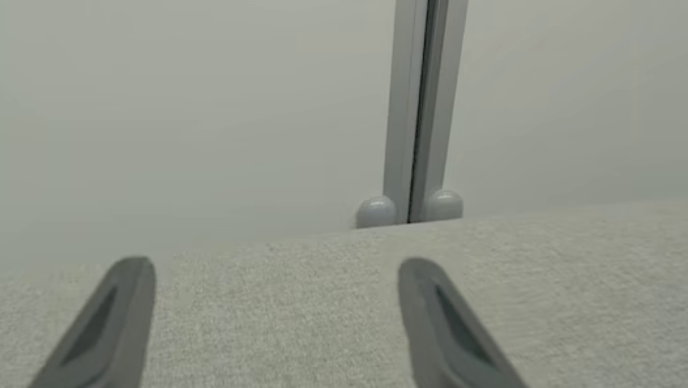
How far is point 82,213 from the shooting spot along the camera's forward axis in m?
0.580

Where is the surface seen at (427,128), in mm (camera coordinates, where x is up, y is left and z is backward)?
(64, -82, -648)

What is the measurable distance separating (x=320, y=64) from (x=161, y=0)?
0.482 ft

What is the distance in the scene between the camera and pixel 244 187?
60.9 cm

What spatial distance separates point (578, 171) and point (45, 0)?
0.545m

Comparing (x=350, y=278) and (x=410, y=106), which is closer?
(x=350, y=278)

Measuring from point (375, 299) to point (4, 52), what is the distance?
411 mm

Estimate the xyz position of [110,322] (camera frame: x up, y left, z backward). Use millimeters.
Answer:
(-17, 31, -82)

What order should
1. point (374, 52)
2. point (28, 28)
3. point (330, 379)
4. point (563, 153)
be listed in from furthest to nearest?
point (563, 153), point (374, 52), point (28, 28), point (330, 379)

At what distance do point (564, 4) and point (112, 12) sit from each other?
1.327ft

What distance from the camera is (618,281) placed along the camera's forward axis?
0.278m

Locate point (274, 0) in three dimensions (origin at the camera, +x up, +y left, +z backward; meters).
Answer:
(0.162, 0.059, -0.545)

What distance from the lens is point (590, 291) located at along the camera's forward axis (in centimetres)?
26.9

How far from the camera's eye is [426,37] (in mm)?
616

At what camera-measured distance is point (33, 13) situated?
1.641 feet

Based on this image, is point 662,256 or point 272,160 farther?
point 272,160

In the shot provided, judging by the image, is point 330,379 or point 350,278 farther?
point 350,278

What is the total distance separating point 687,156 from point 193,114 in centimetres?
53.7

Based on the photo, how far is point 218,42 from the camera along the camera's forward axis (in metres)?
0.548

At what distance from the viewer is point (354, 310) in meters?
0.254

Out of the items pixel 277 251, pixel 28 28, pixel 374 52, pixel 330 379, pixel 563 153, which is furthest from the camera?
pixel 563 153

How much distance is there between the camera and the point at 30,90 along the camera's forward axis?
0.523 meters

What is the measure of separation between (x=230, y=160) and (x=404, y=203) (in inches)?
7.37
